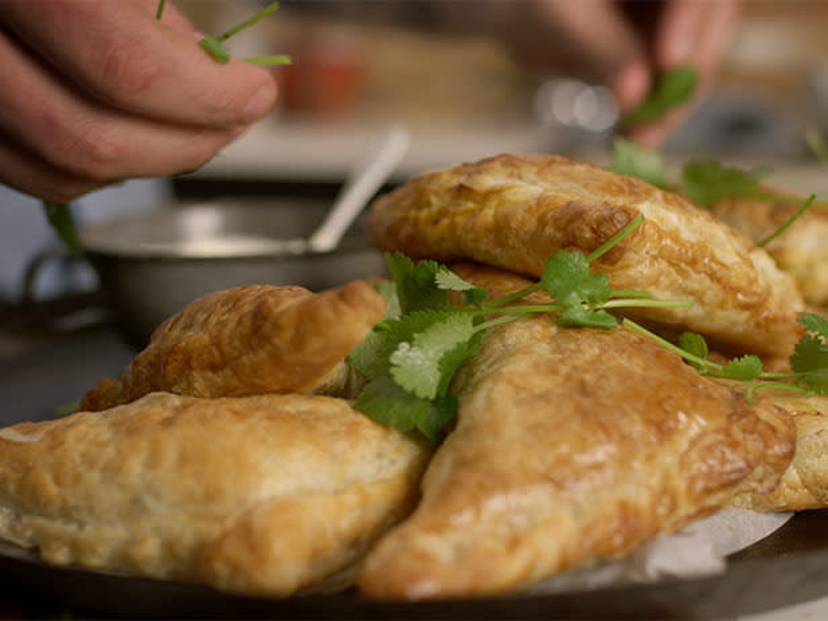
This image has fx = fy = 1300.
**Which is the more faraway one, the cilantro sprig seen at [459, 329] or the stainless steel bowl seen at [215, 256]?**
The stainless steel bowl

**How wide is the spoon handle, for grasping purposes?**
Around 1.5 centimetres

**how long the curry puff seen at [588, 219] is?**
Around 11.8 centimetres

**Confirm or deny: the cilantro sprig seen at [459, 329] is wider than 7 centimetres.**
No

